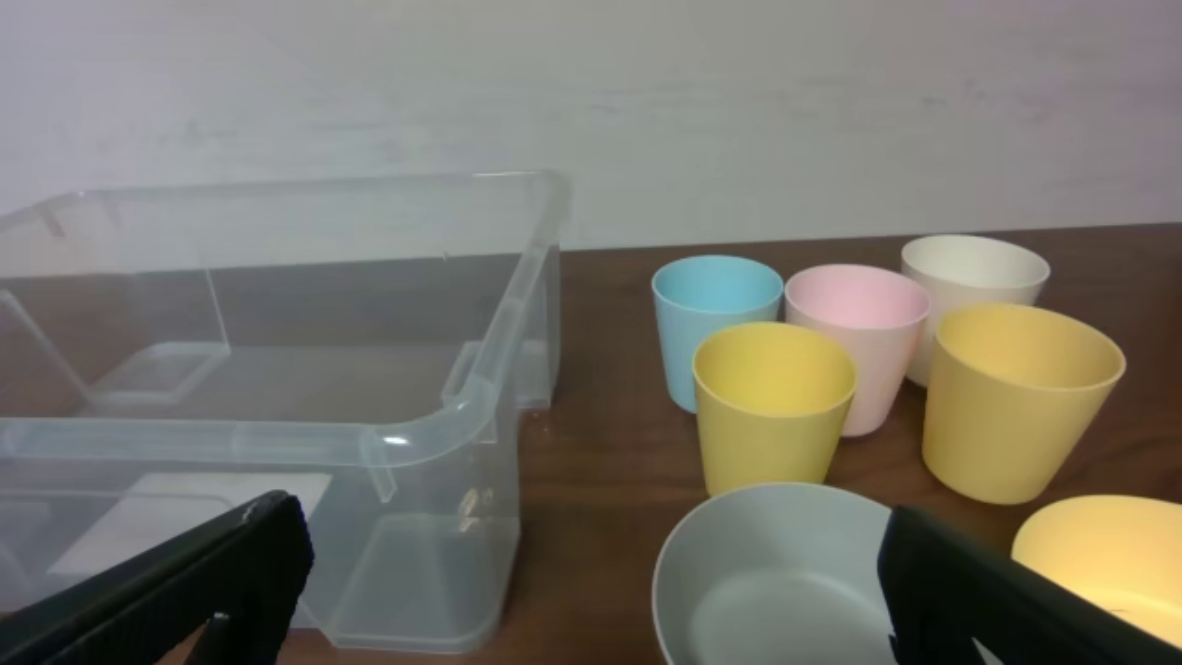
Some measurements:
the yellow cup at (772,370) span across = 7.0 cm.
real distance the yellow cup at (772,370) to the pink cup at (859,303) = 8.8 cm.
